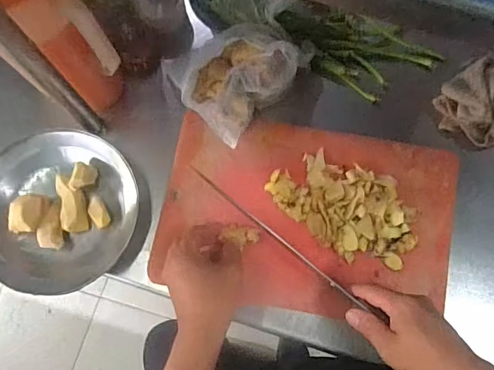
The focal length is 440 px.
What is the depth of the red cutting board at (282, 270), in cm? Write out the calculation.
Opposite edges: (165, 198), (450, 243)
Actual size ≈ 36.0 cm
Apparent size = √((450 − 165)² + (243 − 198)²) = 289 px
Depth = focal length × actual size / apparent size = 440 × 36.0 / 289 = 54.8 cm
